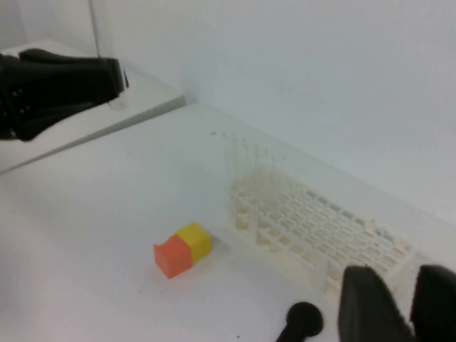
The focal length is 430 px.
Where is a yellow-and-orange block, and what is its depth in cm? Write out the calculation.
Location: (189, 245)
Edges: (157, 265), (208, 234)
Span in the image = √((208 − 157)² + (265 − 234)²) = 60 px
True span ≈ 7.9 cm
Depth = focal length × true span ÷ span in the image = 430 × 7.9 ÷ 60 = 56.6 cm
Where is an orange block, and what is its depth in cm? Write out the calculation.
Location: (173, 254)
Edges: (166, 242), (181, 272)
Span in the image = √((181 − 166)² + (272 − 242)²) = 34 px
True span ≈ 4.5 cm
Depth = focal length × true span ÷ span in the image = 430 × 4.5 ÷ 34 = 56.9 cm
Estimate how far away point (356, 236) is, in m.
0.565
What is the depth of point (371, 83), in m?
0.664
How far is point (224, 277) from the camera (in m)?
0.570
